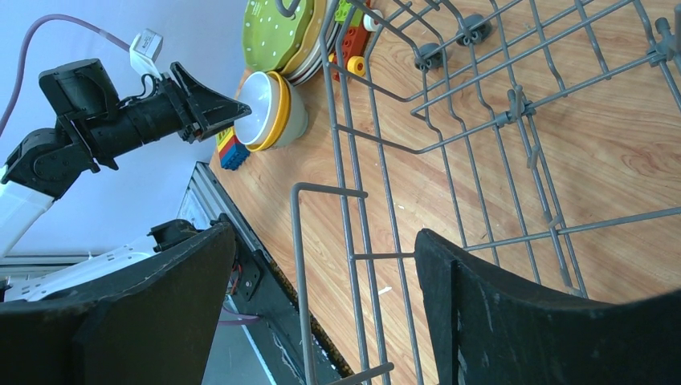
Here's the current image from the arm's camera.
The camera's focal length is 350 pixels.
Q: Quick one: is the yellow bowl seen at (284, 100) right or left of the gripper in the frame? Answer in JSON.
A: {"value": "left"}
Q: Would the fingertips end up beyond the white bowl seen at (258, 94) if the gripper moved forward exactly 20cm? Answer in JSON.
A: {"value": false}
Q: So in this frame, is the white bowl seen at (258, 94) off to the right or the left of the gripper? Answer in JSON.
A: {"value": "left"}
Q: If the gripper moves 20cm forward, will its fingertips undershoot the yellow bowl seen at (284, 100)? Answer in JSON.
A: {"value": true}
